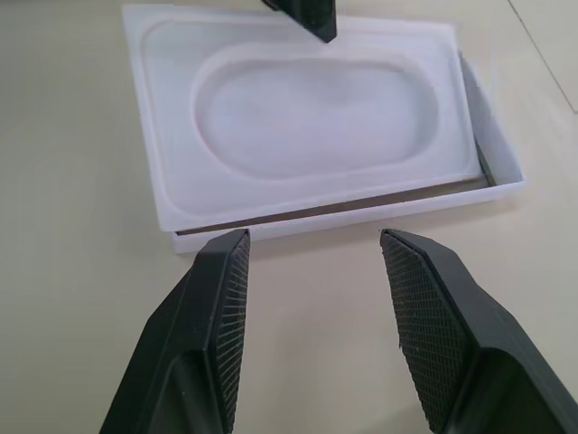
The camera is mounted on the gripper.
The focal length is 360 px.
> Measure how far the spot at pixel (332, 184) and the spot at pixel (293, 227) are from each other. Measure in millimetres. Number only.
34
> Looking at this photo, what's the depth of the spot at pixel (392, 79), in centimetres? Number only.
20.8
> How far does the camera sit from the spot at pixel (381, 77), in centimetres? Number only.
20.5
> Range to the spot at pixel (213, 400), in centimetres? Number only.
6.3
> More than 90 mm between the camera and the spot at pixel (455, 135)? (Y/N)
Y
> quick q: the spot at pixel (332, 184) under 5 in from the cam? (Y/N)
N
